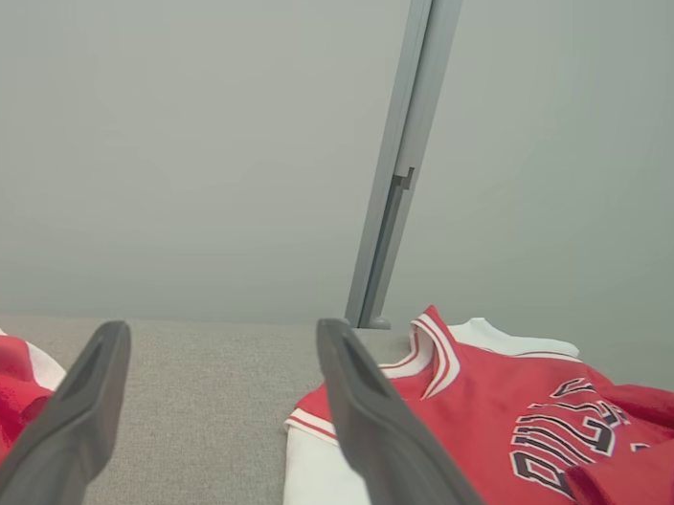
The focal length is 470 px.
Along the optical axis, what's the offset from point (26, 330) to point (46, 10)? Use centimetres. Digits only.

16.2

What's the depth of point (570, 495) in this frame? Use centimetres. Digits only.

28.2

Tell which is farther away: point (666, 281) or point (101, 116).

point (666, 281)

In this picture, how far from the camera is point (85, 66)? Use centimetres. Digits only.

57.0

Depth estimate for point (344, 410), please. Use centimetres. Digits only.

8.5

